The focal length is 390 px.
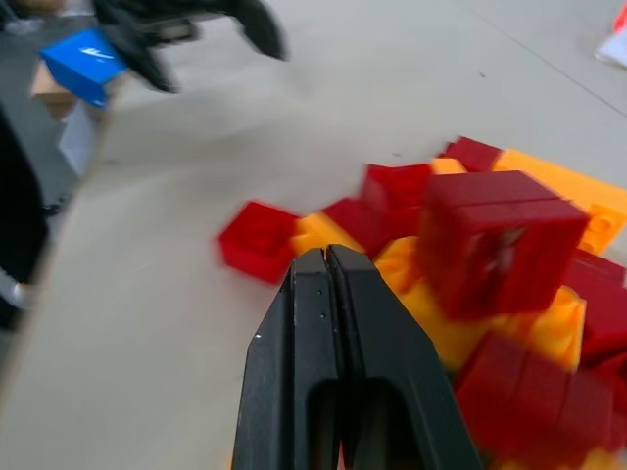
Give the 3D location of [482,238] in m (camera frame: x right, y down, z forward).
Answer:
(0.048, 0.001, 0.107)

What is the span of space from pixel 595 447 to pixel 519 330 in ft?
0.114

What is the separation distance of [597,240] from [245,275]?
0.160 metres

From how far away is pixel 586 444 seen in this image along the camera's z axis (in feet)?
0.330

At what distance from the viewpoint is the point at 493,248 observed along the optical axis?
110mm

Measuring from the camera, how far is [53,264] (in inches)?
7.81

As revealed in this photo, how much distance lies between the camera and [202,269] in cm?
19.2

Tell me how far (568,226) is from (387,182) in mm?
88

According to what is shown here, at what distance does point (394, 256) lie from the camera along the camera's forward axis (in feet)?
0.471

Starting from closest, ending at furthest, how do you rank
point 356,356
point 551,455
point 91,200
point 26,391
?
1. point 356,356
2. point 551,455
3. point 26,391
4. point 91,200

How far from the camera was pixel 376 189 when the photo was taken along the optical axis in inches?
7.29

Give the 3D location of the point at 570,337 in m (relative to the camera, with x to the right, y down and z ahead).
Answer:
(0.083, 0.033, 0.122)

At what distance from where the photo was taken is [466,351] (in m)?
0.121

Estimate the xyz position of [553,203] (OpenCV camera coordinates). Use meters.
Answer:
(0.073, -0.009, 0.114)

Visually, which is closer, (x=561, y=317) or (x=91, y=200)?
(x=561, y=317)

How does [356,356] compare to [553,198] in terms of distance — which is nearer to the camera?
[356,356]

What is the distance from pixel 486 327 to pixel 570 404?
1.15 inches

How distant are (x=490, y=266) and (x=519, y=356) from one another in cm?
2.8

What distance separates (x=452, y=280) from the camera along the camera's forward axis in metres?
0.116

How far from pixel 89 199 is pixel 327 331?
0.713ft

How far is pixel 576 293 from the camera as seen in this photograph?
0.459 ft

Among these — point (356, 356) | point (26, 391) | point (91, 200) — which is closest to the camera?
point (356, 356)
